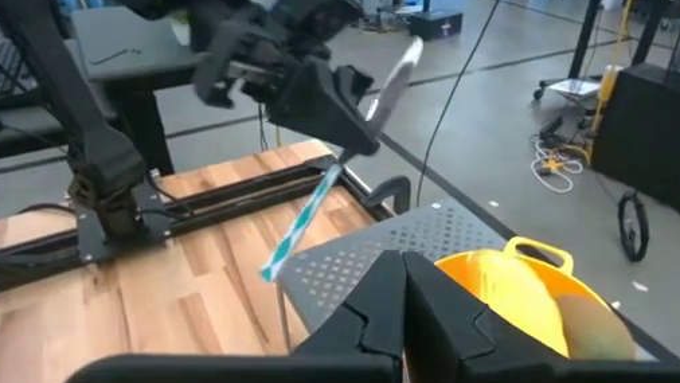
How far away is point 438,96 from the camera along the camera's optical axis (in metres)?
3.382

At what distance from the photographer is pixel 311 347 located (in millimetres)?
61

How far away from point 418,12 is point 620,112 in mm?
3123

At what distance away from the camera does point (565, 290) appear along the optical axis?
1.048 ft

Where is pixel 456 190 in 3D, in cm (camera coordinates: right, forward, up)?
(63.3, 232.7, 0.7)

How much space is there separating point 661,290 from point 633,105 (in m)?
0.981

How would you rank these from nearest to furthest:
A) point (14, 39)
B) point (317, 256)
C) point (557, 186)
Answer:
point (317, 256) < point (14, 39) < point (557, 186)

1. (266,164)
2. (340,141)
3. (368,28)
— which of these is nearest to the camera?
(340,141)

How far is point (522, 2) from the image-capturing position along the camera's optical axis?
5.707 metres

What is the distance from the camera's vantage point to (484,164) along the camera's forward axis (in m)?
2.541

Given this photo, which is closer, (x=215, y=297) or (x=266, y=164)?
(x=215, y=297)

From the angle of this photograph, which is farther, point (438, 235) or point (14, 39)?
point (14, 39)

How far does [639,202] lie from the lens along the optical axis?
176.8 centimetres

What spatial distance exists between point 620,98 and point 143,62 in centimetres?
226.8

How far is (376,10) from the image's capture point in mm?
5106

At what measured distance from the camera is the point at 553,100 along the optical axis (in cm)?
325.1

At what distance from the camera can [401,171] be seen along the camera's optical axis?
249.1 cm

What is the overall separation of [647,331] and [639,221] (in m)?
0.459

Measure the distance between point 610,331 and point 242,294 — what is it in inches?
18.37

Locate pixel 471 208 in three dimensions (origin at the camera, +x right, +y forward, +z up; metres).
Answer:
(0.672, 2.188, -0.090)

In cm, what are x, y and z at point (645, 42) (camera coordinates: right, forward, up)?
(191.8, 259.2, 93.6)

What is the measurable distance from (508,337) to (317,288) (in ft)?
1.174

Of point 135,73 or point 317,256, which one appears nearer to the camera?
point 317,256
